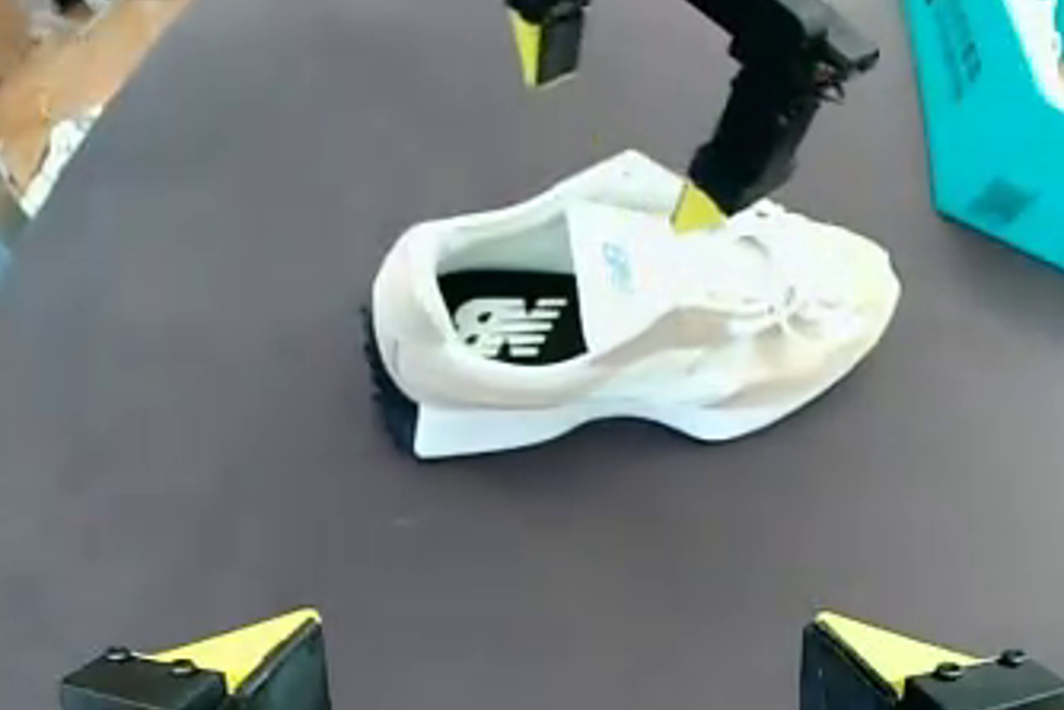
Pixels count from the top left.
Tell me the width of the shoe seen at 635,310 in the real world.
Approximately 126 millimetres.

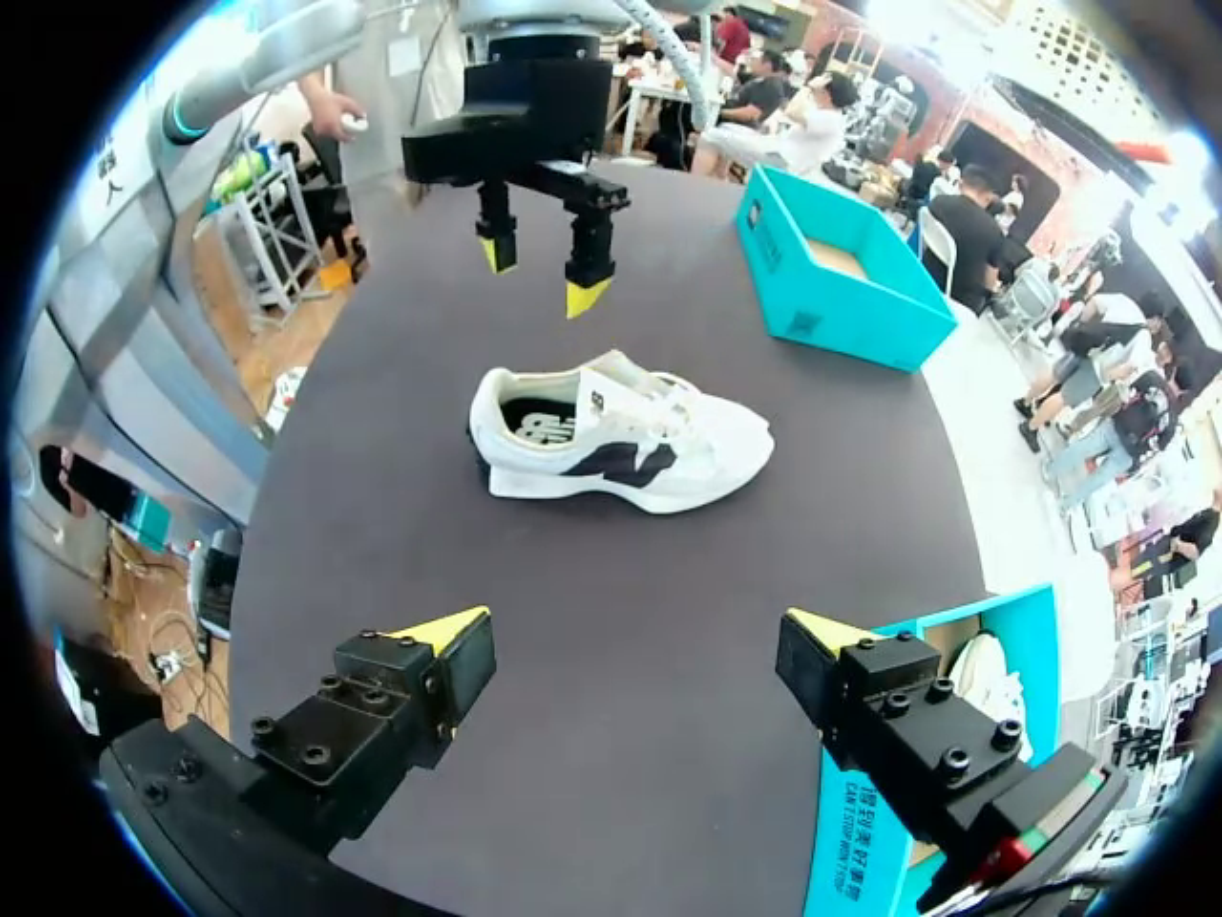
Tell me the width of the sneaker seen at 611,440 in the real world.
Approximately 122 millimetres.

